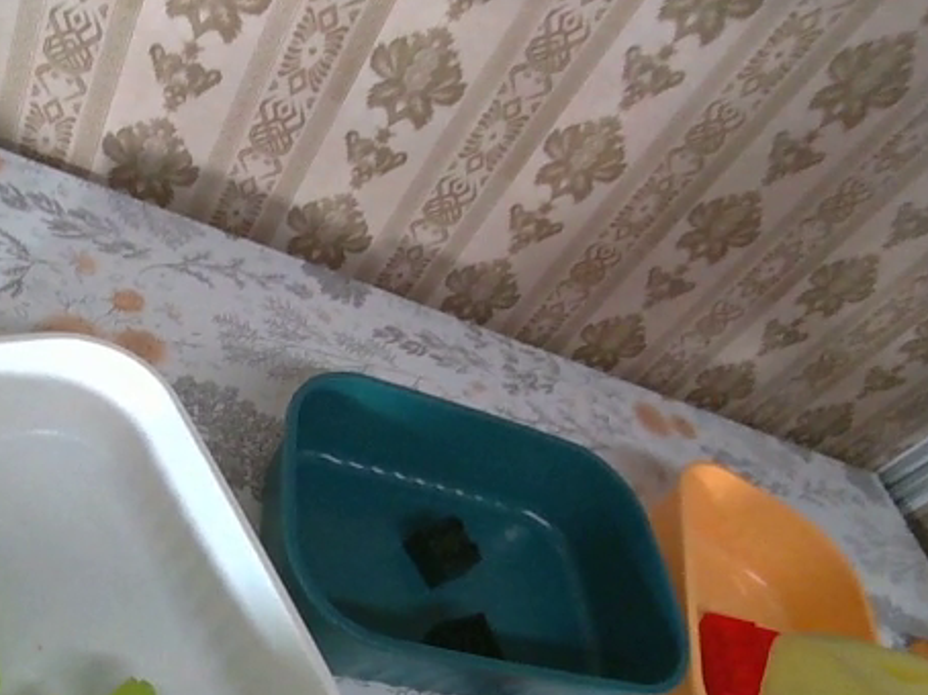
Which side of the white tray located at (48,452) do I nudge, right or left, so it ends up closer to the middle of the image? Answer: Left
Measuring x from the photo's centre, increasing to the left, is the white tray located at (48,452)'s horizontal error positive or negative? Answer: Positive
